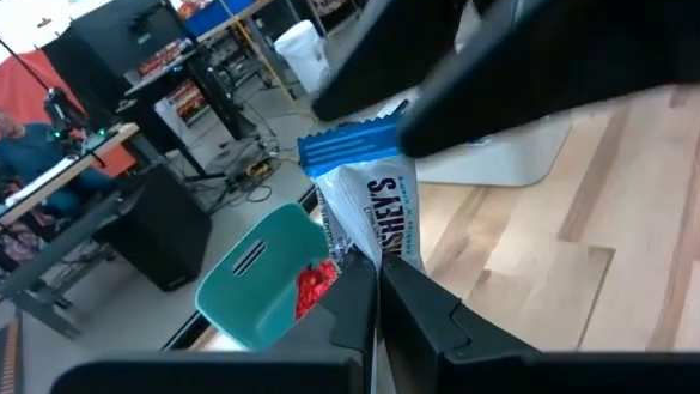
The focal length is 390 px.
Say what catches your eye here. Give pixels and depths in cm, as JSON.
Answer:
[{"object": "blue-and-white candy bar", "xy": [373, 205], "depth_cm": 10.4}]

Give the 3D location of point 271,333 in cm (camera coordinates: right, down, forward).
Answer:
(-8.0, 13.7, 38.5)

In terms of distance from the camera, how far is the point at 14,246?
238.8cm

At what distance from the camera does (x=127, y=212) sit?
213.0 centimetres

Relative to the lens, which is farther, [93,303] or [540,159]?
[93,303]

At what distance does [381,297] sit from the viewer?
0.093 meters

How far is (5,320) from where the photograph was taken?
323.4 centimetres

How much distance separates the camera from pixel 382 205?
10.4cm

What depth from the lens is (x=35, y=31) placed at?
3.231m

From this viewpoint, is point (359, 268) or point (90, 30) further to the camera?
point (90, 30)

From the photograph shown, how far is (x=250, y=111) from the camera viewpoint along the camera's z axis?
444.2 cm

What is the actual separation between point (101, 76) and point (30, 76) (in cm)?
84.3

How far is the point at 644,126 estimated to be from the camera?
372mm

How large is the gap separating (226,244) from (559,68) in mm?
2563

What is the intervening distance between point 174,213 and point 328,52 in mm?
3217

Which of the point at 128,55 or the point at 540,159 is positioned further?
the point at 128,55

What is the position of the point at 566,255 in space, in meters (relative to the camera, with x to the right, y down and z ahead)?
(0.170, 0.046, 0.306)

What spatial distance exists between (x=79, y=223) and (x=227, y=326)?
8.270ft
